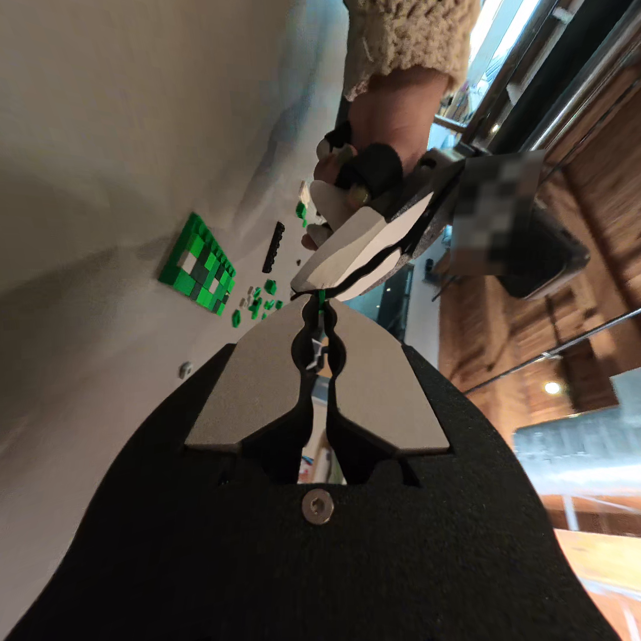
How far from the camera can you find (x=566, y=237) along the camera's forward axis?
157 millimetres

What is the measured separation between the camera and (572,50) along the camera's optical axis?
326.6 centimetres

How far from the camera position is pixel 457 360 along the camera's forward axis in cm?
492.2

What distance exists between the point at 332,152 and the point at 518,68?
23.048 feet

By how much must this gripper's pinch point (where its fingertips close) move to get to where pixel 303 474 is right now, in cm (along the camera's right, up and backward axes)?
(-4.0, -37.9, -50.2)

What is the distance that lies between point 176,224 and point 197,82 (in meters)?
0.048

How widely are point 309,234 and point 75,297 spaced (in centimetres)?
14.6

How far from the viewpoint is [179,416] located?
0.070 meters

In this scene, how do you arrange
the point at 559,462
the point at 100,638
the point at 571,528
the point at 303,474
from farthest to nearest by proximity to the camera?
the point at 571,528
the point at 559,462
the point at 303,474
the point at 100,638

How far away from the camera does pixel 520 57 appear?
4.551 m

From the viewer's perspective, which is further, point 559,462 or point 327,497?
point 559,462

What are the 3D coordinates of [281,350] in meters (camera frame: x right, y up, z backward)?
(-0.013, -0.010, -0.091)

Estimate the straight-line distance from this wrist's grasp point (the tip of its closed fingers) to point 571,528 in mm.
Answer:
2908

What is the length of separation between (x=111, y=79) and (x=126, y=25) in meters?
0.013

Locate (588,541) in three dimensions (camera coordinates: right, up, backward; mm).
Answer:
(1696, -1400, -1702)

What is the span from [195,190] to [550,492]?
277.1 cm

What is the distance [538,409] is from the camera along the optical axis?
3047 mm

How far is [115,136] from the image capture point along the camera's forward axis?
0.231 feet

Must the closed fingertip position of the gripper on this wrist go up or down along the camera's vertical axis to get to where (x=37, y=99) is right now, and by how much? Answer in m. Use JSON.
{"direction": "up", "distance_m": 0.034}

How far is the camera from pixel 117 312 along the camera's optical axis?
0.093 metres

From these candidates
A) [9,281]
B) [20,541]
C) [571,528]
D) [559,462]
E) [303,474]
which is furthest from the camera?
[571,528]

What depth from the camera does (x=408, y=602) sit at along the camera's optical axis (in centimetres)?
3.9

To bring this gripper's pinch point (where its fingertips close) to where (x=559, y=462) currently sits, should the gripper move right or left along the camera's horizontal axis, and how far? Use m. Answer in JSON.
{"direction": "right", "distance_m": 1.590}

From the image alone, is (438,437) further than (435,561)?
Yes

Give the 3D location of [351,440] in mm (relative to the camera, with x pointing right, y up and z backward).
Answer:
(8, -31, -68)

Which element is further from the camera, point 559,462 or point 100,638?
point 559,462

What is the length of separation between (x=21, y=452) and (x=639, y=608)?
328.9 cm
